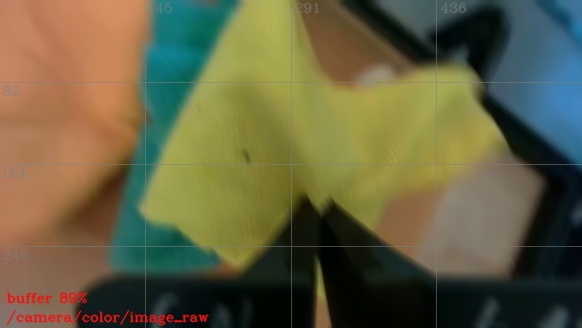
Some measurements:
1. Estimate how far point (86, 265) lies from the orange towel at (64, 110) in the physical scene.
Just about 9.4 centimetres.
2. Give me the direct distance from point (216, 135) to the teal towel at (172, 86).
~3.9 centimetres
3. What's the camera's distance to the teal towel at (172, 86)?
I'd say 12.8 centimetres.
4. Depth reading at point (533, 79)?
Maybe 27.2 centimetres.
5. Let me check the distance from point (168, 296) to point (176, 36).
approx 12.3 centimetres
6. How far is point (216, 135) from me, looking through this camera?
It's 10.7 centimetres away.
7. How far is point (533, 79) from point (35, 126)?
Around 37.4 centimetres.
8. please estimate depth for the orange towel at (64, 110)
Maybe 14.3 centimetres.
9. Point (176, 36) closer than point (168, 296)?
No
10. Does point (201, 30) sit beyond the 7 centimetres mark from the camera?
Yes
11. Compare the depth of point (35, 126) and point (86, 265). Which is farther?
Point (86, 265) is more distant.
